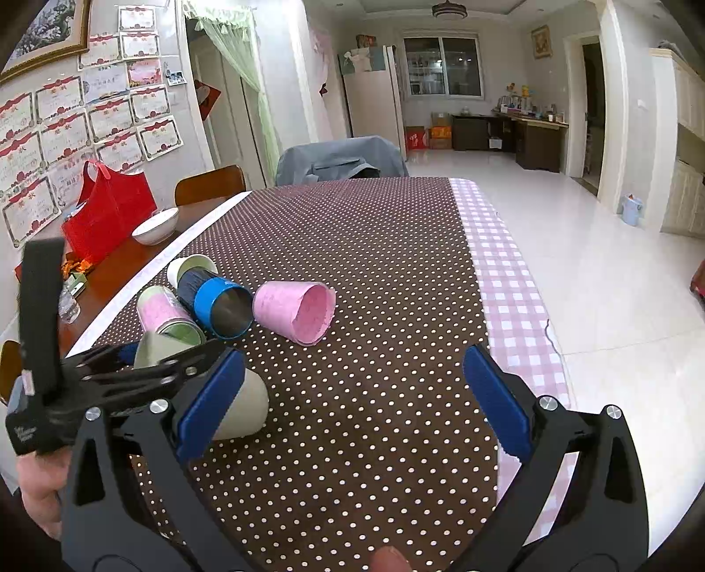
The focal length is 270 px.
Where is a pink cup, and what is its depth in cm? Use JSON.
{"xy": [297, 310], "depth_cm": 25.8}
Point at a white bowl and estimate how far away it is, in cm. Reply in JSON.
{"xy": [155, 229], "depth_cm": 60.8}
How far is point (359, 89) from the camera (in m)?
3.201
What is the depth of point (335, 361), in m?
0.259
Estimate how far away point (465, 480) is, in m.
0.144
